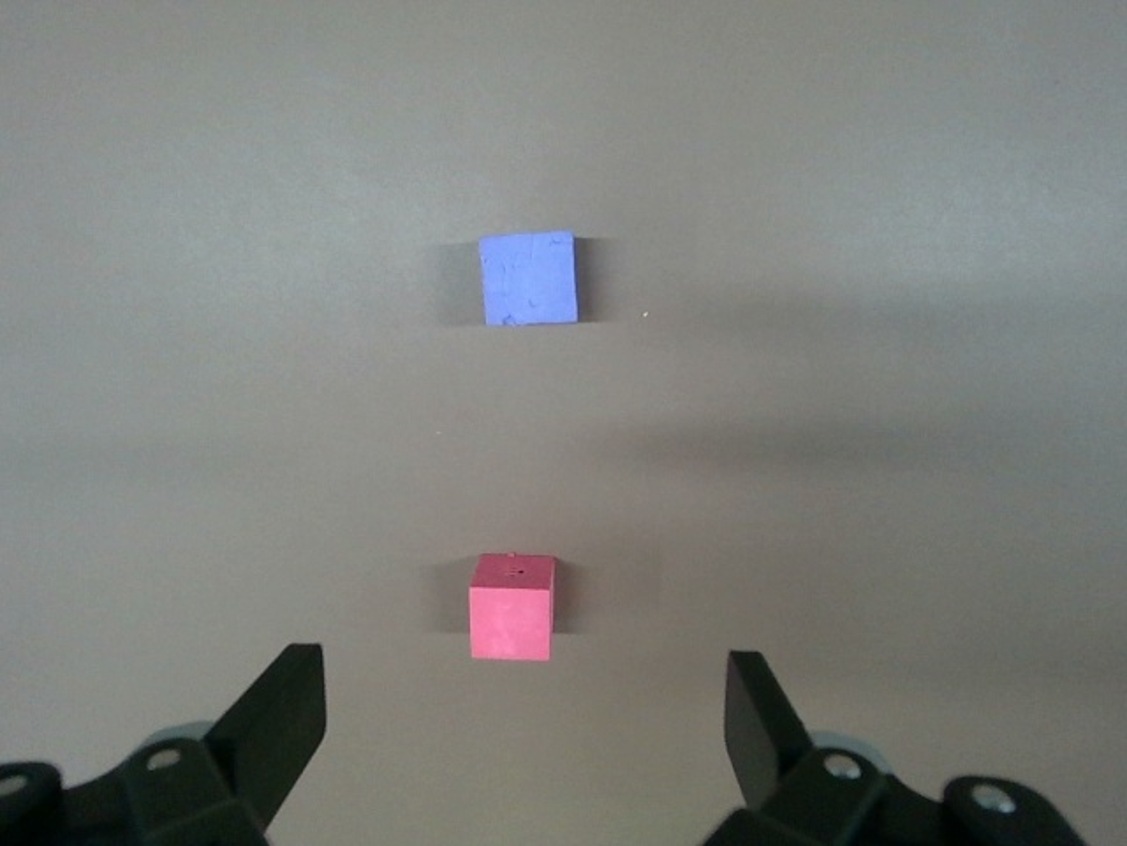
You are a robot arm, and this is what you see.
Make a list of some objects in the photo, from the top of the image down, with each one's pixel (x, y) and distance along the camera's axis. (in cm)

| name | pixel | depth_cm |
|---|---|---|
| blue cube | [530, 277] | 45.2 |
| pink cube | [511, 594] | 50.3 |

